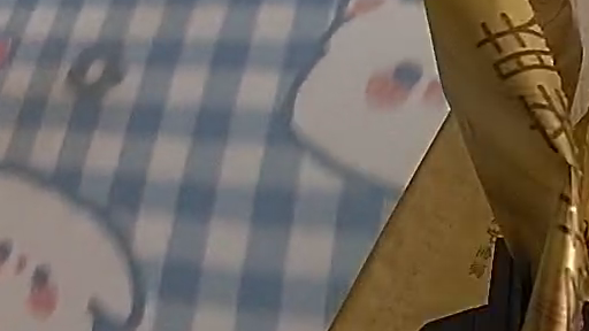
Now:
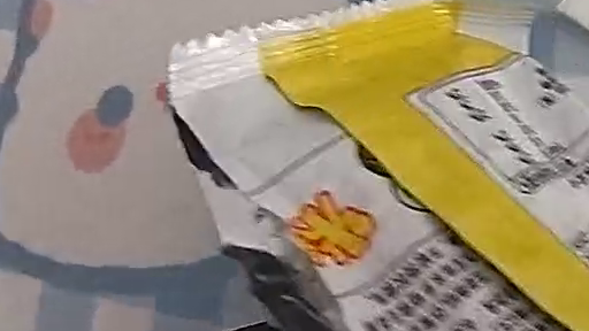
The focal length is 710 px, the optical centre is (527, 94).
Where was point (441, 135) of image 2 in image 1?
out of view
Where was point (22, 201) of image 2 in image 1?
out of view
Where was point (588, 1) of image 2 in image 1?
out of view
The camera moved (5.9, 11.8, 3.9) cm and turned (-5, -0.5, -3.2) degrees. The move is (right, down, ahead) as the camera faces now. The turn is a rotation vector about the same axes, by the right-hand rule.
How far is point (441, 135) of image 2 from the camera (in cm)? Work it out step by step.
In image 1: out of view, so can't triangulate
Estimated depth ≈ 9.6 cm
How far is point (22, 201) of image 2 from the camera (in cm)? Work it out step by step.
In image 1: out of view, so can't triangulate
Estimated depth ≈ 12.8 cm
